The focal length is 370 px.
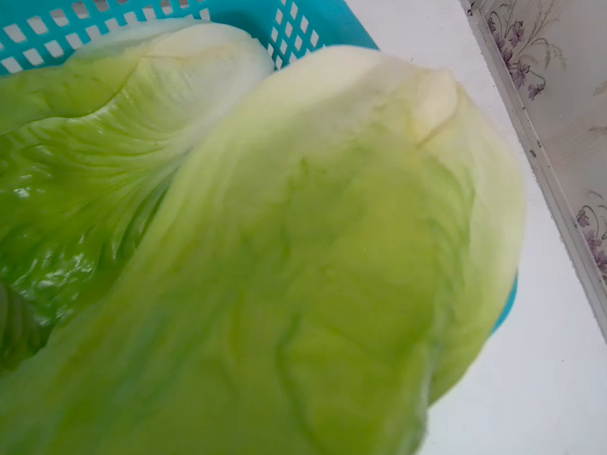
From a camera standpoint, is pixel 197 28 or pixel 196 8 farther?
pixel 196 8

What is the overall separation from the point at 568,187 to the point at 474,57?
0.168m

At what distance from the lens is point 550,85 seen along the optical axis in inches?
14.08

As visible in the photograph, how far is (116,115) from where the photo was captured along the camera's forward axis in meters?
0.191

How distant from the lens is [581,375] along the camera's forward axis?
27.3 cm

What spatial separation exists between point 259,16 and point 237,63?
0.062m

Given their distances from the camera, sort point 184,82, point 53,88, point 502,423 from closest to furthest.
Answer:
1. point 53,88
2. point 184,82
3. point 502,423

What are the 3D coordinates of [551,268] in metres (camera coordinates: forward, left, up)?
(0.293, -0.213, -0.033)

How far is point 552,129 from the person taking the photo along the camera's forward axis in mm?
369

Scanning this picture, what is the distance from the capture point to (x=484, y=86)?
1.089 ft

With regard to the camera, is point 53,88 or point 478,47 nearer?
point 53,88

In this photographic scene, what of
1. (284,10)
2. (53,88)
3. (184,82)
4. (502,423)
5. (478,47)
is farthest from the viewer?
(478,47)

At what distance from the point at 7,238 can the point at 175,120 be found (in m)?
0.088

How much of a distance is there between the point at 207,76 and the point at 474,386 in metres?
0.267

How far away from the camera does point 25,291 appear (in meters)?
0.183

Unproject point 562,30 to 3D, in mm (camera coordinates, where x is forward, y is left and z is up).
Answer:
(331, -257, 182)

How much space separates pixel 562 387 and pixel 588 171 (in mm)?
203

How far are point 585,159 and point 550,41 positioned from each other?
0.391 feet

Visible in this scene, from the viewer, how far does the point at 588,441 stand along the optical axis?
0.262 metres

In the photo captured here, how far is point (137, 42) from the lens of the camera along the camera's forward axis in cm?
20.2

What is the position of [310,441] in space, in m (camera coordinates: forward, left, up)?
(0.070, -0.002, -0.037)

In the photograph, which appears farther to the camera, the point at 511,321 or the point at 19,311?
the point at 511,321

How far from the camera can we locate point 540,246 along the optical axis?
29.7 cm
